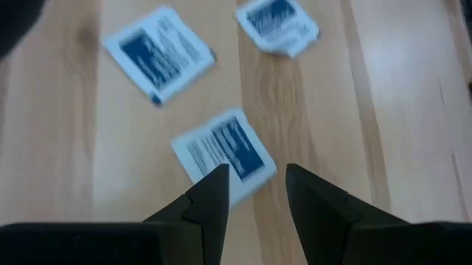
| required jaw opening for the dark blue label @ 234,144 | 1.7 cm. |
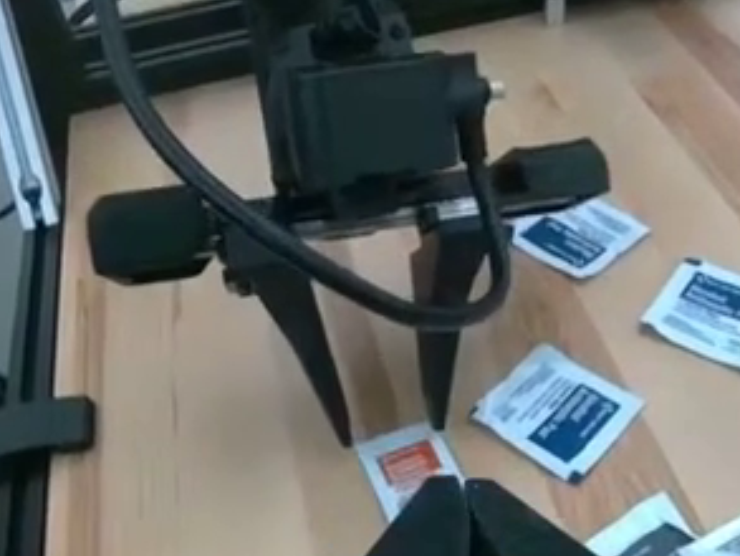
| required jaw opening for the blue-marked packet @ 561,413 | 4.9 cm. |
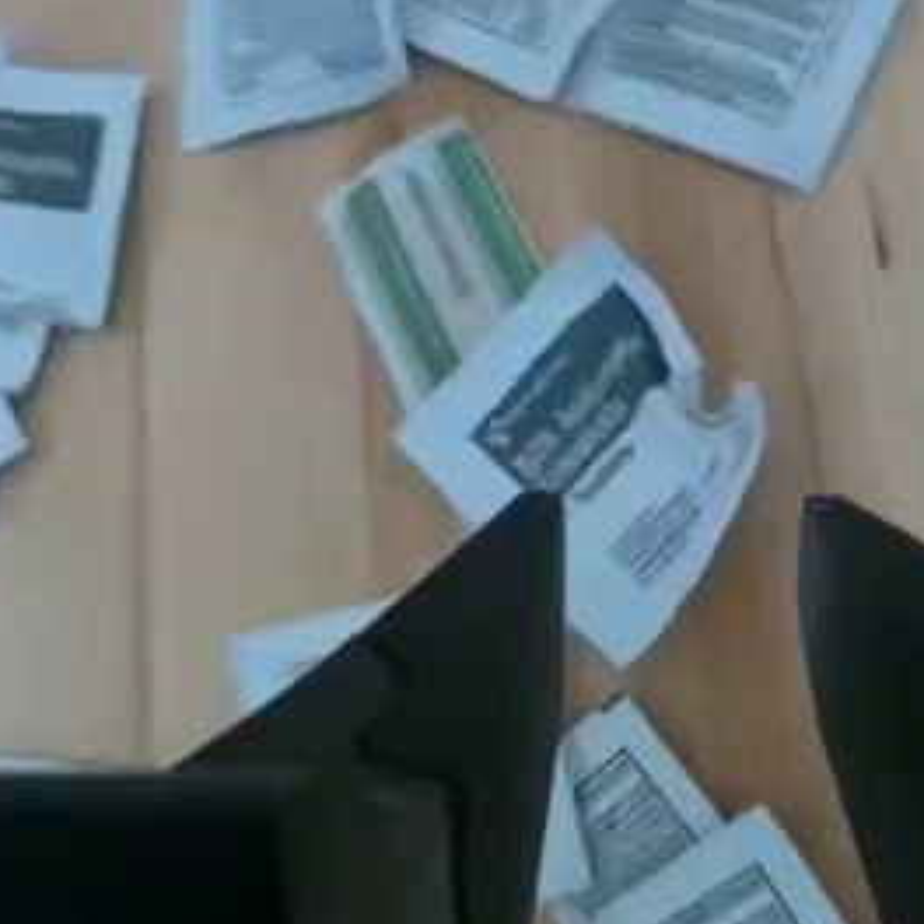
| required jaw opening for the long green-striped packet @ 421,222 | 3.3 cm. |
